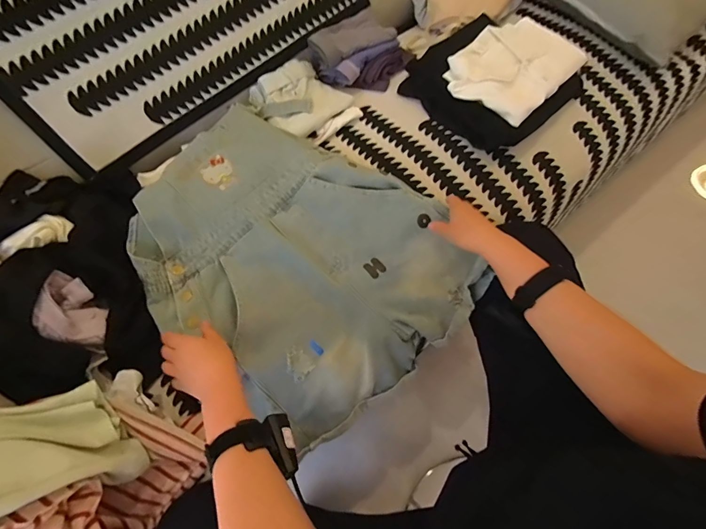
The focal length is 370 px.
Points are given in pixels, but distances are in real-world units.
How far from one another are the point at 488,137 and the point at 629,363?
47.6 cm

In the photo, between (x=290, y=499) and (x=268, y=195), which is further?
(x=268, y=195)

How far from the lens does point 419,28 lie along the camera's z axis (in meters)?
0.88

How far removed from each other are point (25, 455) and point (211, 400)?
0.18 metres

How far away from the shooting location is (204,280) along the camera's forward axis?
58.8cm

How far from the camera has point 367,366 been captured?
58.8cm

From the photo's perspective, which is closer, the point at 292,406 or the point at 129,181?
the point at 292,406

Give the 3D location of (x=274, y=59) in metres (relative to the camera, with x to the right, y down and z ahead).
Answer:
(-0.163, -0.424, 0.776)

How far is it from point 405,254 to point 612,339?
1.005 feet

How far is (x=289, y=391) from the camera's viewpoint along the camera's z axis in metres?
0.56

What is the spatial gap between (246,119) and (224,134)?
55 mm

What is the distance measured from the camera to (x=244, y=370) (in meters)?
0.54

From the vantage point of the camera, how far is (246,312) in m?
0.55

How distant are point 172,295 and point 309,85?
0.49 metres

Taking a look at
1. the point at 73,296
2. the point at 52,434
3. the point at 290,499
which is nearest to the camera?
the point at 290,499

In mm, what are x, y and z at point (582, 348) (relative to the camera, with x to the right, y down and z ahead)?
(246, 90, 403)

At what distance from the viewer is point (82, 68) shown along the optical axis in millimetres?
624

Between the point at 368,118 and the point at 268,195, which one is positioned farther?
the point at 368,118

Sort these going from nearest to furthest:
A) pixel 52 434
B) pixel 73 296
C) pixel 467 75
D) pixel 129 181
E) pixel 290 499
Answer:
1. pixel 290 499
2. pixel 52 434
3. pixel 73 296
4. pixel 129 181
5. pixel 467 75

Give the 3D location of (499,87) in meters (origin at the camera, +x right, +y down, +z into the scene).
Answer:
(0.268, -0.325, 0.686)

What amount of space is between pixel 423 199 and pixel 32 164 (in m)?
0.66

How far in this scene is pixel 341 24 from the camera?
790 millimetres

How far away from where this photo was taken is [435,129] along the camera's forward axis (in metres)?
0.72
